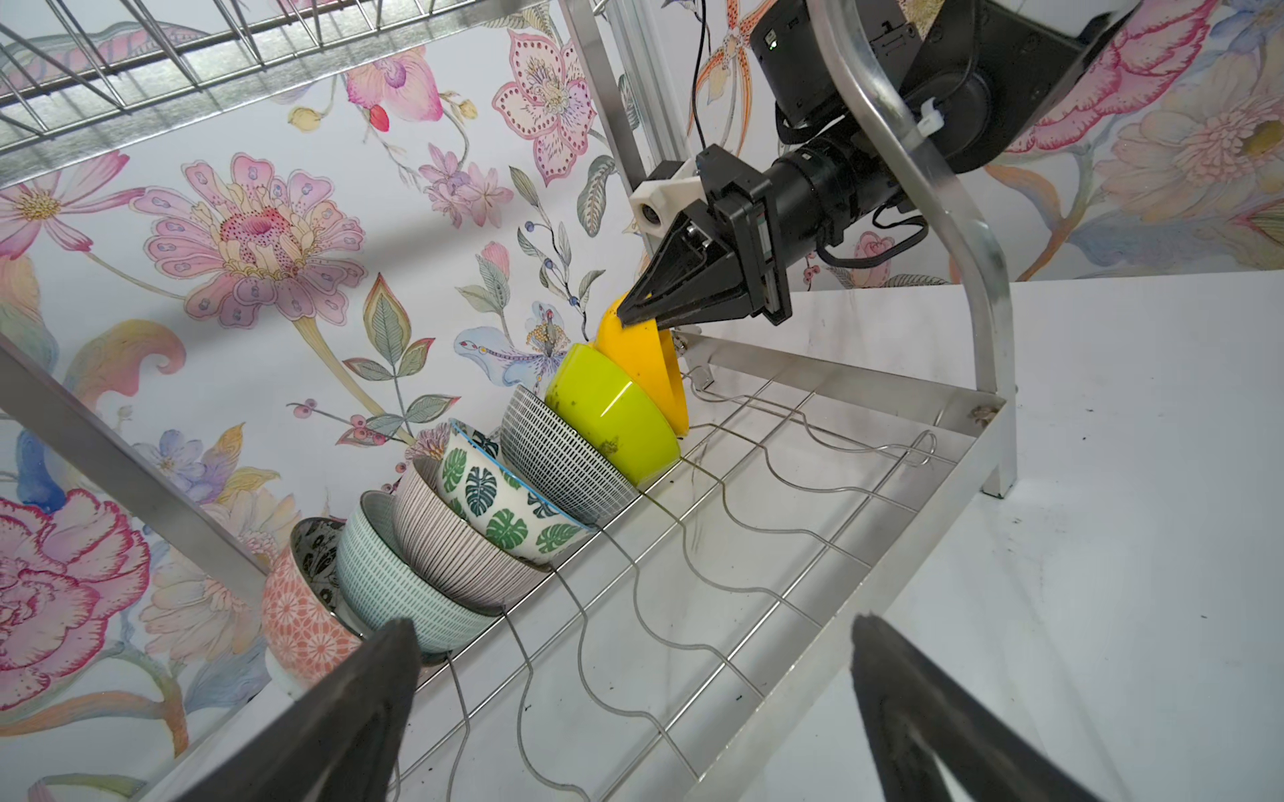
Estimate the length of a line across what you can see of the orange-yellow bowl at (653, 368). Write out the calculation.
Physical size ≈ 8.3 cm
Edges: (607, 310), (686, 398)
Size in the image = √((686 - 607)² + (398 - 310)²) = 118 px
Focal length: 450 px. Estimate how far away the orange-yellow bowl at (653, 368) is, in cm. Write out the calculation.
Distance from the camera = focal length · physical size / size in the image = 450 · 8.3 / 118 = 31.7 cm
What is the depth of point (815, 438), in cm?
35.4
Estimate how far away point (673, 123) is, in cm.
63.3
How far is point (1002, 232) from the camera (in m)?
0.465
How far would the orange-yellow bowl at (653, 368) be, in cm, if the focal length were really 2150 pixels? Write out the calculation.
Distance from the camera = focal length · physical size / size in the image = 2150 · 8.3 / 118 = 151.2 cm
